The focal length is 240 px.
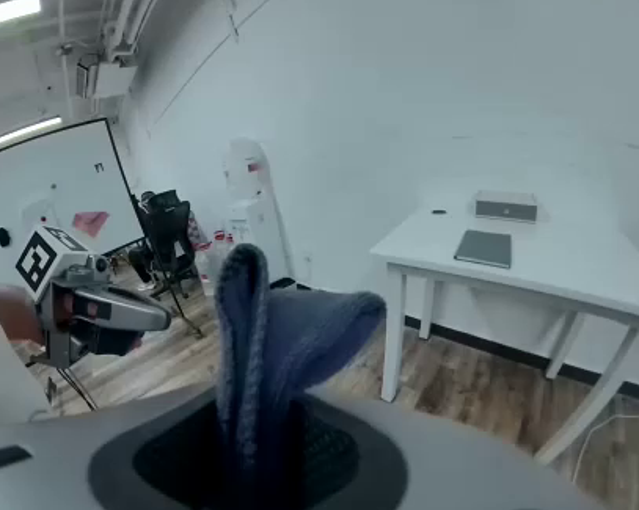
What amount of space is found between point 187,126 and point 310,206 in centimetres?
154.7

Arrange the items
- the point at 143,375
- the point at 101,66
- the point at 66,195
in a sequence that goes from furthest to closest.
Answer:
the point at 101,66, the point at 143,375, the point at 66,195

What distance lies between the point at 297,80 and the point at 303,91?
76 mm

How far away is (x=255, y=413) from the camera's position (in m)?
0.071

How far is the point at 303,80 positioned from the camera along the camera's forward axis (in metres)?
1.149

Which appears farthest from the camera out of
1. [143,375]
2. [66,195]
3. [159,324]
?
[143,375]

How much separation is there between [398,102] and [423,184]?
0.369 metres

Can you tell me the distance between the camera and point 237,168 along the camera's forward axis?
146.5cm

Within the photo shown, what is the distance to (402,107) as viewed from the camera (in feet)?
3.168

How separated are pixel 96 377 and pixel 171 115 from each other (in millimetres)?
2582

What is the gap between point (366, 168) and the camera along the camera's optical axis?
1201 millimetres

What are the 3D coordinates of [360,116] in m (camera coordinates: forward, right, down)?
(1.094, 0.220, -0.659)

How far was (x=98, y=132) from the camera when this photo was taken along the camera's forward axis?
92.2 cm

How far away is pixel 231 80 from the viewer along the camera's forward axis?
1400 millimetres

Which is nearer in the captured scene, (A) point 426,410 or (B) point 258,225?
(A) point 426,410

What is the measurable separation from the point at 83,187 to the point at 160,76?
178.3cm

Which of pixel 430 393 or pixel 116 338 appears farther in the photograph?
pixel 430 393

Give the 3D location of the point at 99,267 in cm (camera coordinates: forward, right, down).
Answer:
(21.1, -26.6, 1.3)

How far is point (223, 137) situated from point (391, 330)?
5.887 feet

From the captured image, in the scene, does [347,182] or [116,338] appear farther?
[347,182]

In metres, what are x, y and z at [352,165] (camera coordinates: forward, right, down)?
(1.240, 0.183, -0.464)

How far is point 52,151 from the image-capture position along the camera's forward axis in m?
0.739

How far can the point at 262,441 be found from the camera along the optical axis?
0.071m
